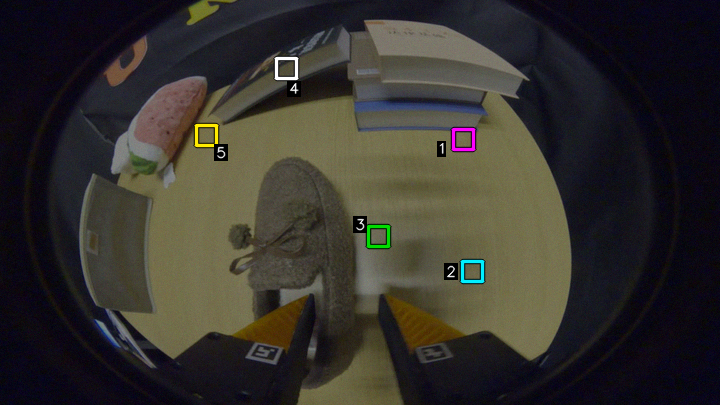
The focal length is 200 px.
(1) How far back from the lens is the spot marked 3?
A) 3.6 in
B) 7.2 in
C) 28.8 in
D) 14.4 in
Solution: B)
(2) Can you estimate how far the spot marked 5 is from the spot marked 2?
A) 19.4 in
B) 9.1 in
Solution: A)
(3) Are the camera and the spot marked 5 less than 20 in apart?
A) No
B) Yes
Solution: B)
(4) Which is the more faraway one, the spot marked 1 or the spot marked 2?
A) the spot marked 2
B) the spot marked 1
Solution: B)
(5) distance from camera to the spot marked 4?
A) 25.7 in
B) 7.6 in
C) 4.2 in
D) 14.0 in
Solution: B)
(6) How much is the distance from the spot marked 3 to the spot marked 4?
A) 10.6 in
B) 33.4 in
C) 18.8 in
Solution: A)
